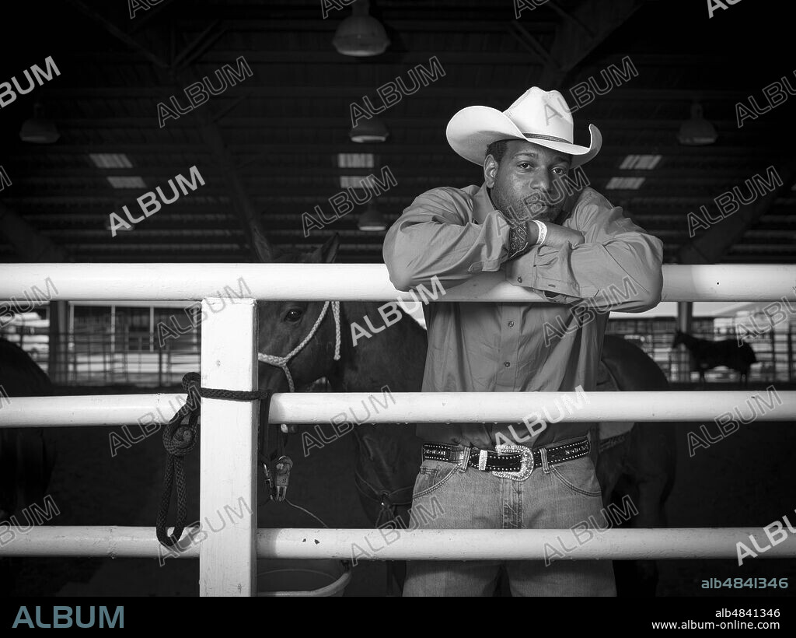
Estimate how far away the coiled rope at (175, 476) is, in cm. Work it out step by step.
Edges: (188, 372), (174, 545)
Actual size ≈ 38.1 cm
Size in the image = √((188 - 174)² + (545 - 372)²) = 174 px
Focal length ≈ 710 px
Depth = focal length · actual size / size in the image = 710 · 38.1 / 174 = 155.5 cm
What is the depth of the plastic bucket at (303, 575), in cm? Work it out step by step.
Edges: (256, 577), (351, 577)
Actual size ≈ 34.0 cm
Size in the image = 351 - 256 = 95 px
Depth = focal length · actual size / size in the image = 710 · 34.0 / 95 = 254.1 cm
